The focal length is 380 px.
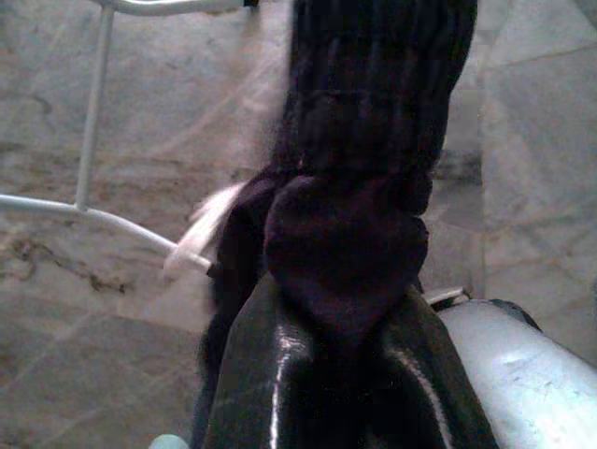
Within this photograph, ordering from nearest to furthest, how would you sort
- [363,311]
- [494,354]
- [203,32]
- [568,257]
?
[363,311] < [494,354] < [568,257] < [203,32]

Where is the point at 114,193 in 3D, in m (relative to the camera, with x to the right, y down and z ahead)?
(-0.362, -0.061, 0.746)

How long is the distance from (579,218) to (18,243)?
1.05 metres

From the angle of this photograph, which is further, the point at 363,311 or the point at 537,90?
the point at 537,90

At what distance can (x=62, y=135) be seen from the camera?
0.78m

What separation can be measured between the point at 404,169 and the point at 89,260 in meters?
0.83

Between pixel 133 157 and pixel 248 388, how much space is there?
76.6cm

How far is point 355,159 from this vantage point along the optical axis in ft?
0.21

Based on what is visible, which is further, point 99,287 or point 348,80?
point 99,287

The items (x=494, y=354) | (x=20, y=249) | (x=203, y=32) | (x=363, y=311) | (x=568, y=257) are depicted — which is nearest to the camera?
(x=363, y=311)

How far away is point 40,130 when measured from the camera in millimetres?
794

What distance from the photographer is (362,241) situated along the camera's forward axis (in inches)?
2.47

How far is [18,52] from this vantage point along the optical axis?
813mm

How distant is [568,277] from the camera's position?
571mm

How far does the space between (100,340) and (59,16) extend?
0.68 metres

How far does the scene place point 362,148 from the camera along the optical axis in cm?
6.6

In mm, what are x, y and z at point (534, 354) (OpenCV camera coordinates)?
(97, 54, 155)

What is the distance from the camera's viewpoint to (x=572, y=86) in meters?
0.58

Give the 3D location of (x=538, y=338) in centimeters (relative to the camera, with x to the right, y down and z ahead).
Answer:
(10.6, 5.0, 16.6)

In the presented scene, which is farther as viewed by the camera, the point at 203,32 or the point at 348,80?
the point at 203,32

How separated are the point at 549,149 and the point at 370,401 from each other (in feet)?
2.17

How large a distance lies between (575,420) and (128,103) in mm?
805

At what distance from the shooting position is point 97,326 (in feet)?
2.51
